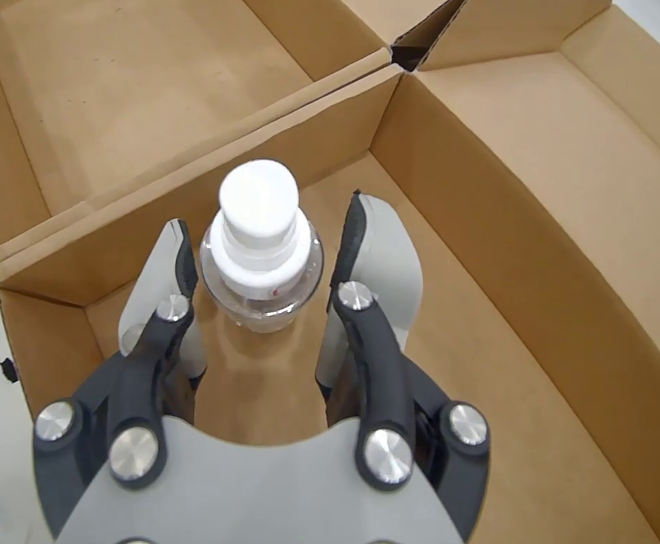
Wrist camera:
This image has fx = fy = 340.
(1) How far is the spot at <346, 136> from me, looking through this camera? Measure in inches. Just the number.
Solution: 7.5
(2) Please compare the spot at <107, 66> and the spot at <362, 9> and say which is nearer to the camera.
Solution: spot at <362, 9>
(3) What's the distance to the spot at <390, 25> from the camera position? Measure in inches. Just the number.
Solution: 6.7
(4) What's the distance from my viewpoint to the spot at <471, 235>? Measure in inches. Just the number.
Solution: 7.8
